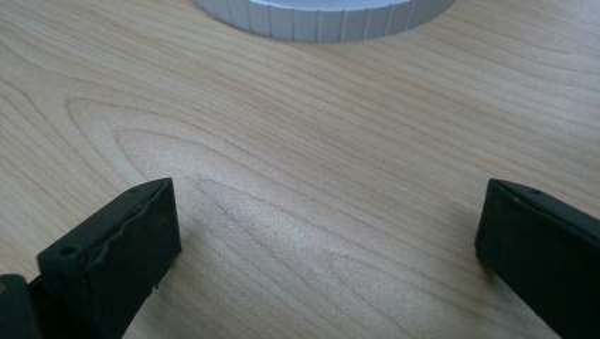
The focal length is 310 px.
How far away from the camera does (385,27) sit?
130mm

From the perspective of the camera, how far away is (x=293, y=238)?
0.312 feet

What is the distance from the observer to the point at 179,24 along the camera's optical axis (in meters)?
0.140

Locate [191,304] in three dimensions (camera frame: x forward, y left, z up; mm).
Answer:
(87, 30, -38)

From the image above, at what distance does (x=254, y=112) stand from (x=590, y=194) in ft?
0.387

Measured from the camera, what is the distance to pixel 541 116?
11.5 centimetres

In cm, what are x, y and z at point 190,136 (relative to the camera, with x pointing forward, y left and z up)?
(11.2, 4.0, 1.2)

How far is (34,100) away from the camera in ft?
0.394

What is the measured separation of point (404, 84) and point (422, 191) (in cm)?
4.7

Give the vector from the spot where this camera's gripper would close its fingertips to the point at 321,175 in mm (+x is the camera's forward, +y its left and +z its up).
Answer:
(-8, 1, 6)

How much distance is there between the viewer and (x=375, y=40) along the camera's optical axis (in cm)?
13.4

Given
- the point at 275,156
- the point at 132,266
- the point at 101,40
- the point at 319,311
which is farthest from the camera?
the point at 101,40

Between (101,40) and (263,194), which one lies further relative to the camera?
(101,40)

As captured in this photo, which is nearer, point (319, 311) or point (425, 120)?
point (319, 311)

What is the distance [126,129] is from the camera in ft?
0.374

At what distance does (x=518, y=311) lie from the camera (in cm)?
8.5

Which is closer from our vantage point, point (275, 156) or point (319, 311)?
point (319, 311)

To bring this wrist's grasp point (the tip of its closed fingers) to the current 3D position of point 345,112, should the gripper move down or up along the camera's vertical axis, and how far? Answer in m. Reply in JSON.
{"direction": "up", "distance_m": 0.030}

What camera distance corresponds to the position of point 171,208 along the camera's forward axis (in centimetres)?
8.1

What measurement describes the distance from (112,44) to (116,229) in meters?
0.109

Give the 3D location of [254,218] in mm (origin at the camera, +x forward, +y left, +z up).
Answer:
(98, 14, -15)

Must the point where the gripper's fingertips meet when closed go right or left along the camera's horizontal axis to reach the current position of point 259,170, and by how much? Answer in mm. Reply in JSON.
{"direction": "left", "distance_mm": 22}

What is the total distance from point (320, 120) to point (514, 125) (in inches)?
2.83

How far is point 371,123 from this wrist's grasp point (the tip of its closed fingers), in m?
0.031

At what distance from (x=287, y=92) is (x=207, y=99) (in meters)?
0.032

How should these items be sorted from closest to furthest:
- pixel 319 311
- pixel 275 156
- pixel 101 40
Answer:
1. pixel 319 311
2. pixel 275 156
3. pixel 101 40

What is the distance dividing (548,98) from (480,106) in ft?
0.091
